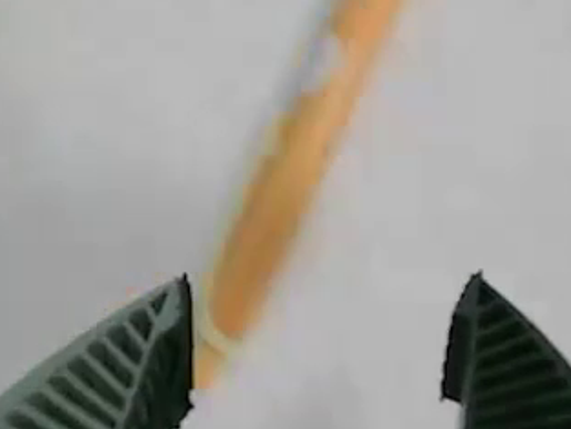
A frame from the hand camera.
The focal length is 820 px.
the surface at 163,148 depth value (cm):
18.1
camera depth of the surface at 378,263 (cm):
17.4
depth of the surface at 438,234 (cm):
17.2
depth of the surface at 214,409 (cm):
18.4
the surface at 557,229 ↔ the surface at 214,409 distance (cm):
8.2
measured depth of the surface at 331,187 (cm):
17.4
the surface at 378,263 / the surface at 163,148 distance (cm):
5.3
true distance the surface at 331,187 to the surface at 438,234 (cm):
2.4
